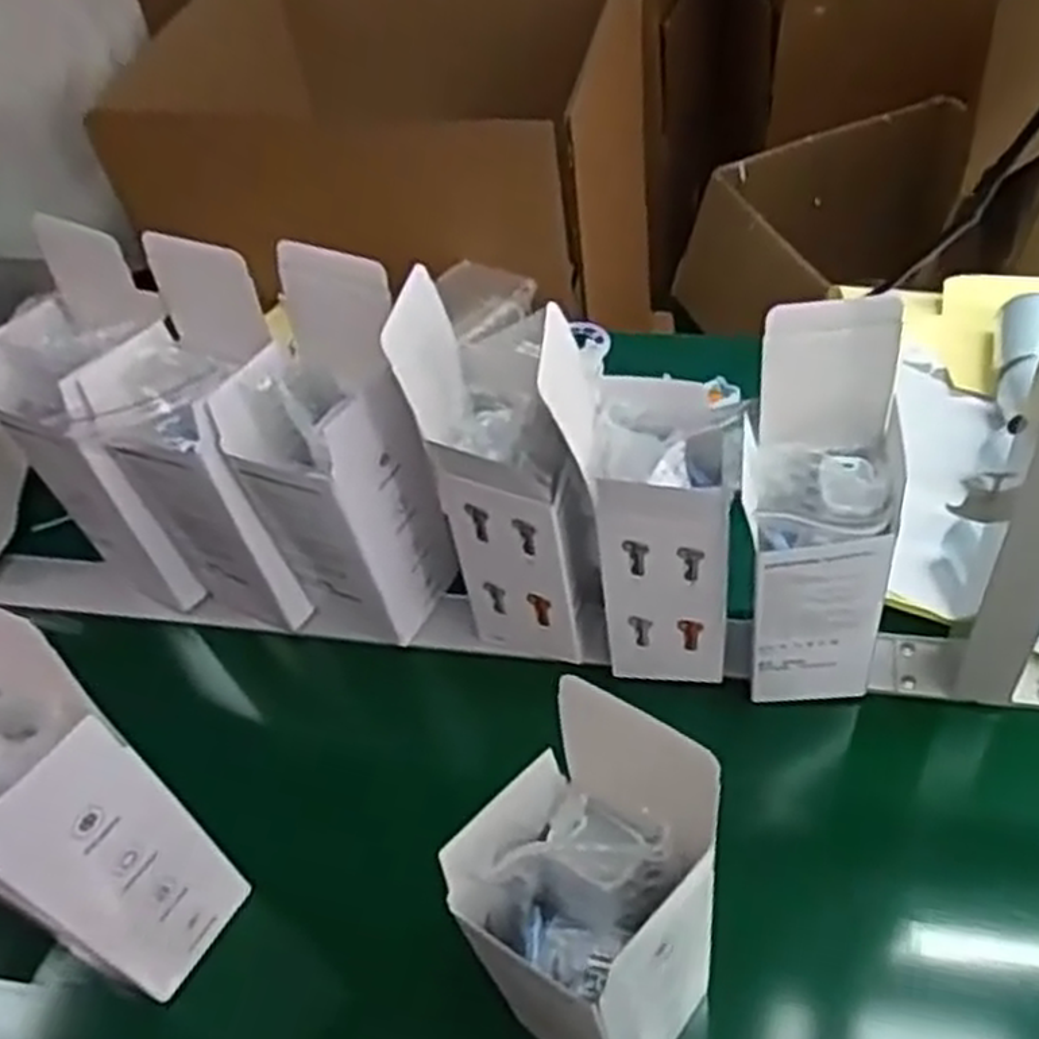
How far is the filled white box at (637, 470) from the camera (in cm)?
57.0
